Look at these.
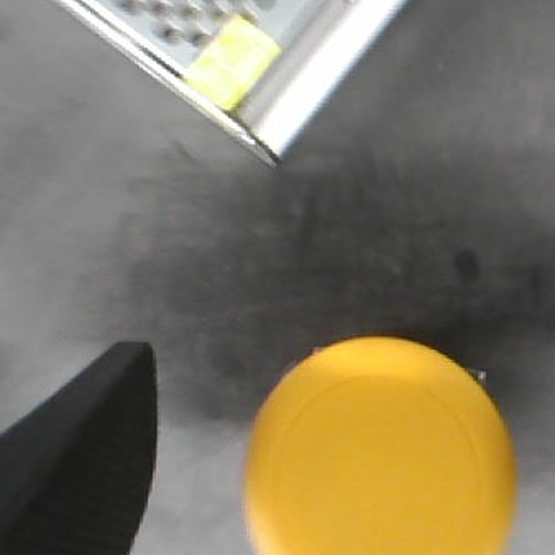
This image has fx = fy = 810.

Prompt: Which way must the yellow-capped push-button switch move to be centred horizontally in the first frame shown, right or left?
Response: Left.

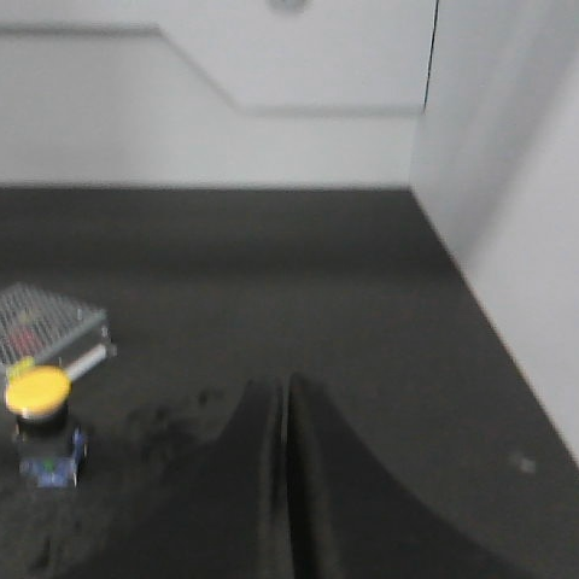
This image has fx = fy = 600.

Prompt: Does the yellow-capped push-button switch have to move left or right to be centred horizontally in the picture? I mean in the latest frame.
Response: Right.

